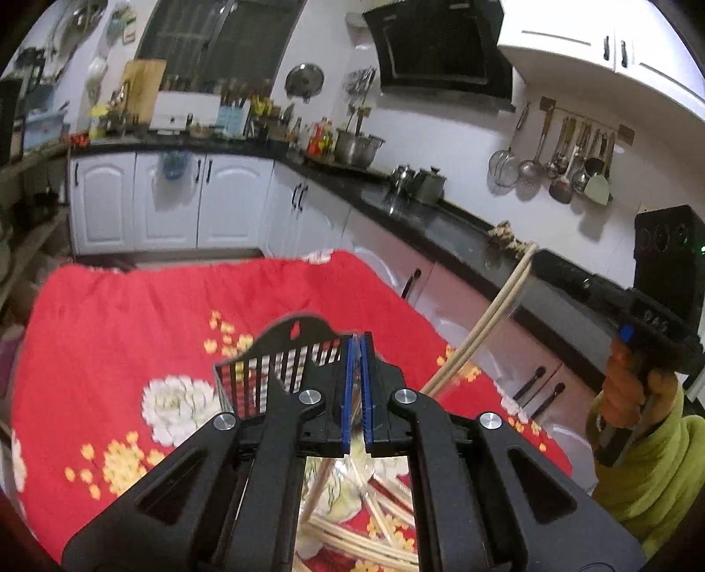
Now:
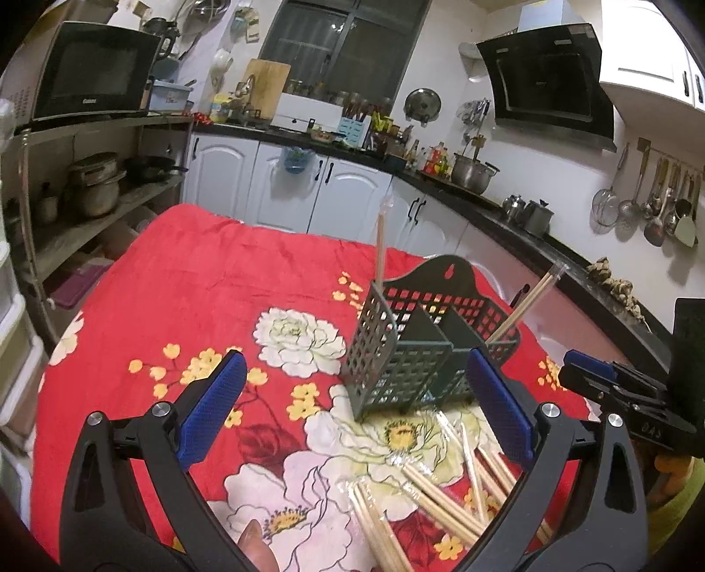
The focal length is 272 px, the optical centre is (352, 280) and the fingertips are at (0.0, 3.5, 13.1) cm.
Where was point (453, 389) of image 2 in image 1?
[329, 430]
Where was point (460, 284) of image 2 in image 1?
[310, 336]
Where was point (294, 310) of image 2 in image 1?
[171, 377]
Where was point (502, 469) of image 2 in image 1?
[402, 490]
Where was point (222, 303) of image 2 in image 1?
[111, 386]
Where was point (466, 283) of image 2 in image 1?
[316, 332]
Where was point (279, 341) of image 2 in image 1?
[164, 416]
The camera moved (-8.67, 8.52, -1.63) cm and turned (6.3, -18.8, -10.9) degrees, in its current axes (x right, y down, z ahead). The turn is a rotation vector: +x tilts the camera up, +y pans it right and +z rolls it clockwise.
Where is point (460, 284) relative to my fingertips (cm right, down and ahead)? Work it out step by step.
In image 1: (310, 336)
Lens distortion: small
With the camera's turn undone = (310, 336) rotated by (-6.3, 18.8, 10.9) degrees = (387, 367)
Disparity in y = 367 - 284 = 83 px
Pixels from centre = 367 - 280 = 87 px
Depth = (focal length * move down - pixels from centre * move ahead) / disparity = (272 * 8.52 - 87 * (-1.63)) / 83 = (2317.44 - (-141.81)) / 83 = 2459.25 / 83 = 29.6 cm
Right of the camera: about 12.5 cm
Down from the camera: about 0.5 cm
From the fingertips = (right, down, depth) - fingertips = (12.5, 0.5, 29.6) - (0.0, 3.5, 13.1) = (12.5, -3.0, 16.5) cm
If I closed now, would that point be between the fingertips? no
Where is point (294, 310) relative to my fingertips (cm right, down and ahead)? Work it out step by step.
In image 1: (171, 377)
Lens distortion: too large to triangulate
Depth: about 36.1 cm
Right of the camera: about -7.8 cm
Down from the camera: about 4.2 cm
From the fingertips = (right, down, depth) - fingertips = (-7.8, 4.2, 36.1) - (0.0, 3.5, 13.1) = (-7.8, 0.7, 23.0) cm
If I closed now, would that point be between the fingertips? no
